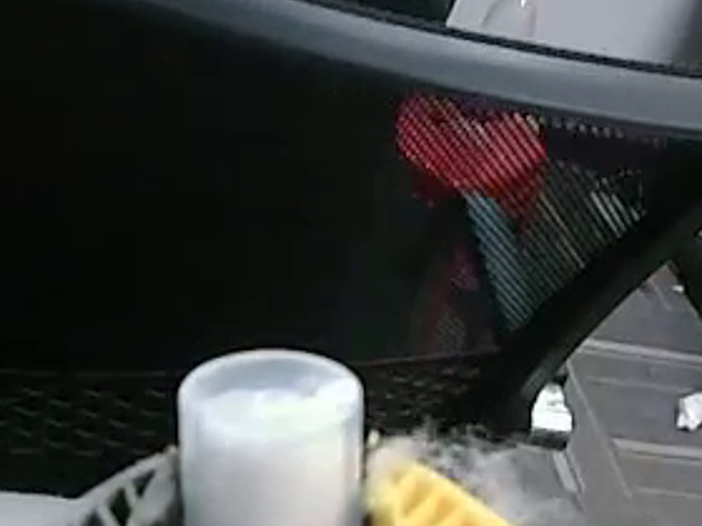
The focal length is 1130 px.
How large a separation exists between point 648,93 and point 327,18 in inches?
5.04

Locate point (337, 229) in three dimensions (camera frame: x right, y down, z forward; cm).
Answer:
(-0.7, -1.8, 59.1)

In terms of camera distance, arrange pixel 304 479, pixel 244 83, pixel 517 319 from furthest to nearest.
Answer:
pixel 517 319
pixel 244 83
pixel 304 479

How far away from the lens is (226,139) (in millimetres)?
542

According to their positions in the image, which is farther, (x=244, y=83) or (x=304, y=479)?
(x=244, y=83)

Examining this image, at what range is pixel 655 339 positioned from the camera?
195.5 cm

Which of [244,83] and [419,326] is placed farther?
[419,326]

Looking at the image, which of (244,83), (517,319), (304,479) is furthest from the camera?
(517,319)

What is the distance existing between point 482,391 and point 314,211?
18.6 cm

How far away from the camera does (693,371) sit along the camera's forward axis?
1.911 metres

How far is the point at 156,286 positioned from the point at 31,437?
104mm

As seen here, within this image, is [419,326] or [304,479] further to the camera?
[419,326]

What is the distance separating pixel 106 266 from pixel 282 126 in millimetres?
133

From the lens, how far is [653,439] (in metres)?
1.735

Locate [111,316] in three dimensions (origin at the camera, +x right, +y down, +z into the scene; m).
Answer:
(-0.132, 0.030, 0.621)

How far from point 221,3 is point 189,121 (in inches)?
6.94

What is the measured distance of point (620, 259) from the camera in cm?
60.5

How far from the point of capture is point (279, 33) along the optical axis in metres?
0.367

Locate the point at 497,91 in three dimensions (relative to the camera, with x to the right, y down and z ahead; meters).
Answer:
(0.051, -0.059, 0.392)

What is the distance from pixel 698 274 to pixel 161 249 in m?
1.737

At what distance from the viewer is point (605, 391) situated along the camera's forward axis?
5.884 ft

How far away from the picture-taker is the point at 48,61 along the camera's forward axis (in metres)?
0.503

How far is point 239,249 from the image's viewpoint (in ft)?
1.957
